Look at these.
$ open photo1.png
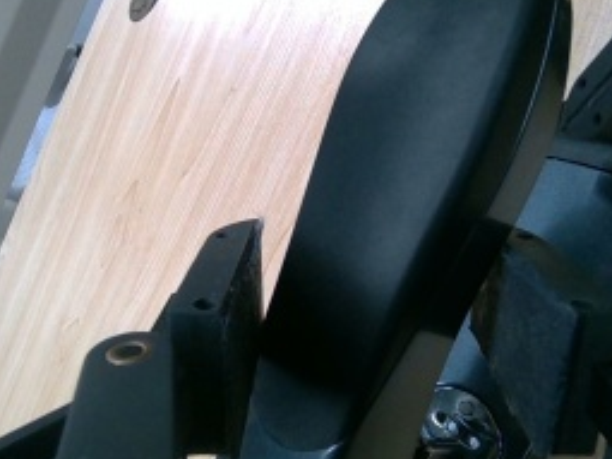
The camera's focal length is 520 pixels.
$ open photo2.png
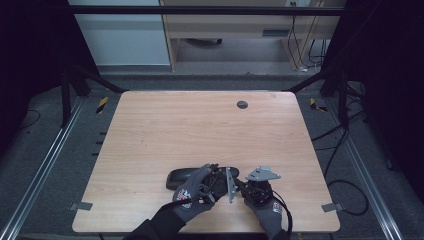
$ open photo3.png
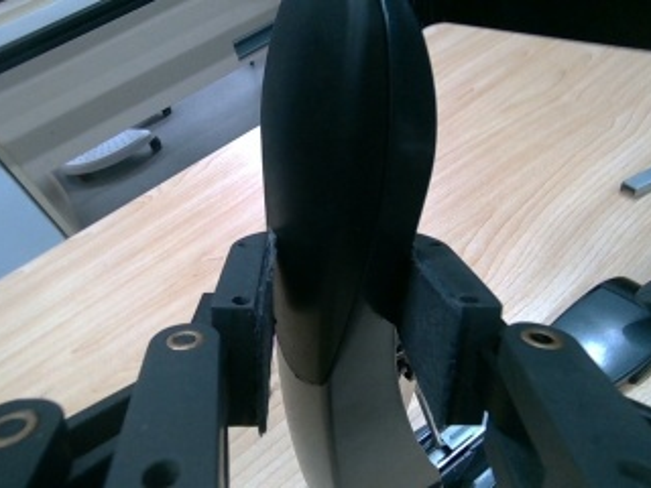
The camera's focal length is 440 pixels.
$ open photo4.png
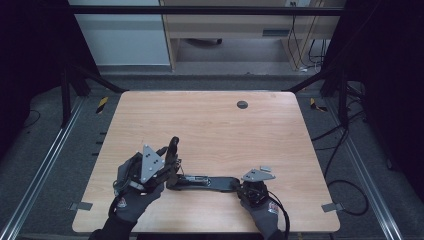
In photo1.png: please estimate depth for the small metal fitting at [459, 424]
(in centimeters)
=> 14.8 centimeters.
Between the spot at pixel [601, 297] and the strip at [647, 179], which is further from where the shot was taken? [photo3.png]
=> The strip at [647, 179] lies farther out.
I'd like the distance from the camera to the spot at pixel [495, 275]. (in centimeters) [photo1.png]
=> Close to 8.5 centimeters.
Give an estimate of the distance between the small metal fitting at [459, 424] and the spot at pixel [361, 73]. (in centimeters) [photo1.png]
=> Approximately 11.1 centimeters.
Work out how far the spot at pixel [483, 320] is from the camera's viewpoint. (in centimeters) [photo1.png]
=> Its depth is about 9.1 centimeters.
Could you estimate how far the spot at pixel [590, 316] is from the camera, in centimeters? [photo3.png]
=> It's about 27.6 centimeters away.
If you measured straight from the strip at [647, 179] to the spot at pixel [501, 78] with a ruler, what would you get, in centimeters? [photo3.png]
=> Straight line: 22.6 centimeters.
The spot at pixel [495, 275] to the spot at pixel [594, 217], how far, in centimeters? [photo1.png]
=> Approximately 7.1 centimeters.
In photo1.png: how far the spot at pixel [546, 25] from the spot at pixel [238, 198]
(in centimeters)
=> Roughly 21.3 centimeters in a straight line.
